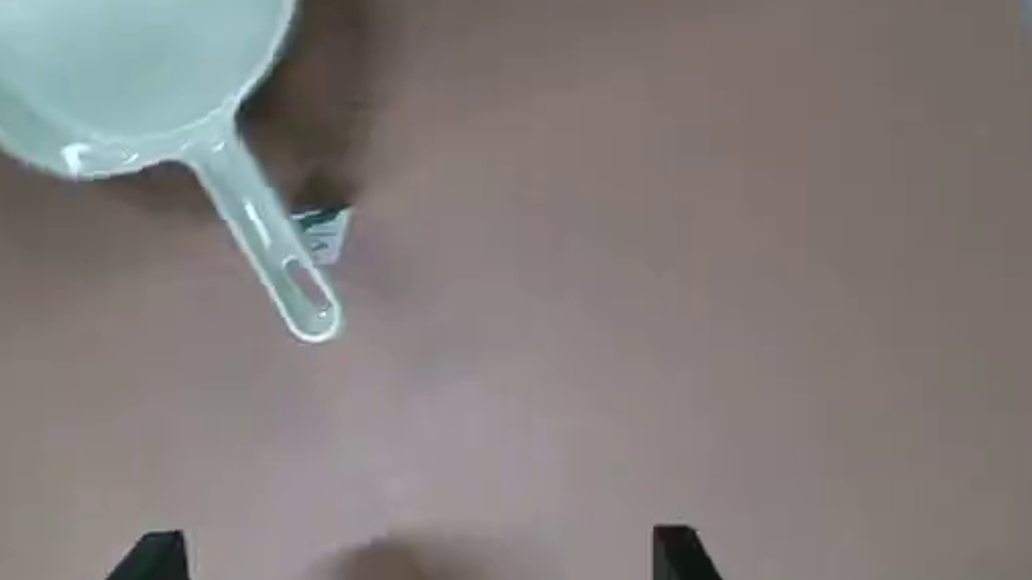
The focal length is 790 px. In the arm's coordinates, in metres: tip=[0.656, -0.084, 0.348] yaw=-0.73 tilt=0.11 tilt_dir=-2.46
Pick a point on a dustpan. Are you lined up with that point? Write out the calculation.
Dustpan: pixel (104, 37)
Spot straight below the gripper: (468, 220)
Error right in the image ≈ -0.215 m
Error up in the image ≈ 0.112 m
Image right, in the arm's axes = (cos(yaw), sin(yaw)) = (cos(-0.73), sin(-0.73)) = (0.745, -0.667)
Image up, in the arm's axes = (-sin(yaw), cos(yaw)) = (0.667, 0.745)
Move = error right × image right + error up × image up = -0.215 × (0.745, -0.667) + 0.112 × (0.667, 0.745) = (-0.085, 0.227) m
Target = tip + move = (0.656, -0.084) + (-0.085, 0.227) = (0.571, 0.143) m
Distance to move = √((-0.085)² + 0.227²) = 0.242 m
Lined up (within 0.02 m)? 0.242 ≥ 0.02, so no
